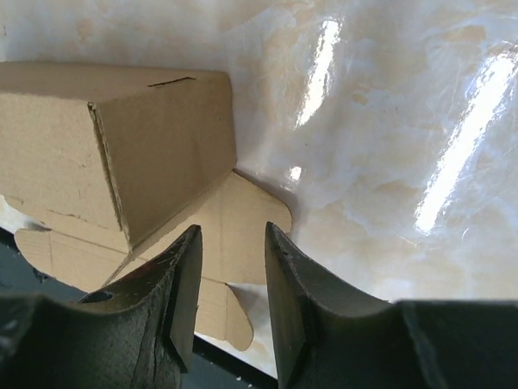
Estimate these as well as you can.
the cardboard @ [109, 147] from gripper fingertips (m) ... 0.064
